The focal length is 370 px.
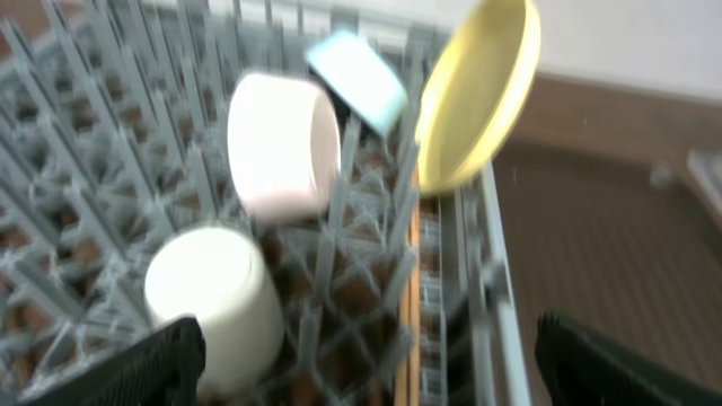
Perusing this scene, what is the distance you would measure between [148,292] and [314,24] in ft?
1.33

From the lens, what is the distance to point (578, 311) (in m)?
0.32

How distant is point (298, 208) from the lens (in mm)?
260

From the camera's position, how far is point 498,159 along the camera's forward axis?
1.459 ft

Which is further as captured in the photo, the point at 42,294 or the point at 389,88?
the point at 389,88

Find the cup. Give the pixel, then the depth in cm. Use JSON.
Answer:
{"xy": [214, 299], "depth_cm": 17.5}

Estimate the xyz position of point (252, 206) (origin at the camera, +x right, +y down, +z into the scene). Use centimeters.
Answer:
(-7.6, 0.2, 24.8)

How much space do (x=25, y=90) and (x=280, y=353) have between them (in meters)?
0.38

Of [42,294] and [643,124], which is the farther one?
[643,124]

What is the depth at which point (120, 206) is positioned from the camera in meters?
0.31

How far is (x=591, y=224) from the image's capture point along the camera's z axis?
397 mm

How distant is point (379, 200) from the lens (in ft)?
1.16

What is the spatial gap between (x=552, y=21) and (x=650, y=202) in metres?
0.31

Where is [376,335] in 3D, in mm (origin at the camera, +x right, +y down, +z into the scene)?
(9, 100, 278)

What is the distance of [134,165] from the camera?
11.19 inches

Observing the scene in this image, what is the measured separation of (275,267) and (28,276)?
5.82 inches

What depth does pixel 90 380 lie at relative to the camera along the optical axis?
0.200 ft
